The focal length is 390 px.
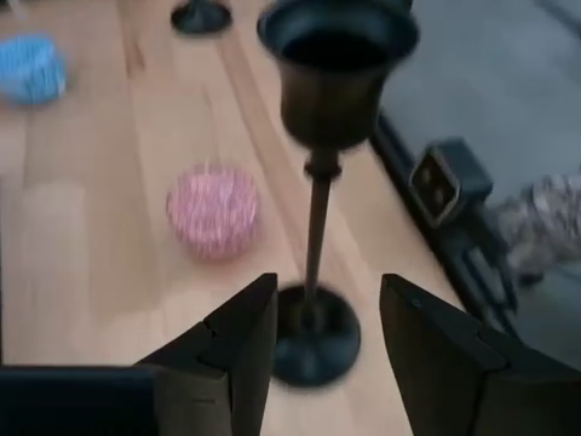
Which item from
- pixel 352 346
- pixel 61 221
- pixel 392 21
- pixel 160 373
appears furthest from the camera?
pixel 61 221

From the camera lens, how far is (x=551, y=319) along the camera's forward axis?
0.892ft

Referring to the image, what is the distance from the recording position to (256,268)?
0.290 meters

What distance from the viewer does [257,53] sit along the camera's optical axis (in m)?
0.431

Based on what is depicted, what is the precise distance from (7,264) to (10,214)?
1.84 inches

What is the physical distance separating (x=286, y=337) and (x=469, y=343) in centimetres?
20.0

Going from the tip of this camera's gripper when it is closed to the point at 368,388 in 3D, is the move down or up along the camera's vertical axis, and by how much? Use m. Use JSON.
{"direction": "down", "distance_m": 0.088}

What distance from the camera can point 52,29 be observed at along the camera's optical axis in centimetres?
44.6

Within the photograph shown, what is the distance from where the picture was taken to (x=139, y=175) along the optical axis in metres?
0.336

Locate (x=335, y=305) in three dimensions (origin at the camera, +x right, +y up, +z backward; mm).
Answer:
(31, -59, -264)

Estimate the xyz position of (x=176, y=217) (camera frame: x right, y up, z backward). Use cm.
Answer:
(-7.9, 0.0, -27.1)

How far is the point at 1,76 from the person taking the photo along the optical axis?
34.1 centimetres

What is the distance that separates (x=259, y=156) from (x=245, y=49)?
0.526 ft

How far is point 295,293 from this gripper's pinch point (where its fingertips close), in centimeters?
16.5

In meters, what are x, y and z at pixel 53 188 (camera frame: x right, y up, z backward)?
(-0.199, 0.025, -0.327)

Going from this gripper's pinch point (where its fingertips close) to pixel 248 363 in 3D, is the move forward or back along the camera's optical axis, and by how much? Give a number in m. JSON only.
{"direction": "back", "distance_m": 0.042}

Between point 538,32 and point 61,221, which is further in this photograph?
point 538,32

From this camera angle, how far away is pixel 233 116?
14.82 inches

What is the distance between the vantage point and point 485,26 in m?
1.790

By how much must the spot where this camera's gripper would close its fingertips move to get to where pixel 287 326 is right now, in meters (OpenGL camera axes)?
(-0.012, -0.051, -0.149)

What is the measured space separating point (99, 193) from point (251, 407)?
0.986 ft

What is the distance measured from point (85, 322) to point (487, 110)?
1.579 metres

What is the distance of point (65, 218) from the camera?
1.020 feet

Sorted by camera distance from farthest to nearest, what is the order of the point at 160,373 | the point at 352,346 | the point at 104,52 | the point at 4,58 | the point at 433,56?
the point at 433,56
the point at 104,52
the point at 4,58
the point at 352,346
the point at 160,373

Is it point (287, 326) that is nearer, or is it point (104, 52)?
point (287, 326)

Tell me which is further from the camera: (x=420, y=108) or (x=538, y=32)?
(x=538, y=32)

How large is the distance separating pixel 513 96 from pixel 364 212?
1530 mm
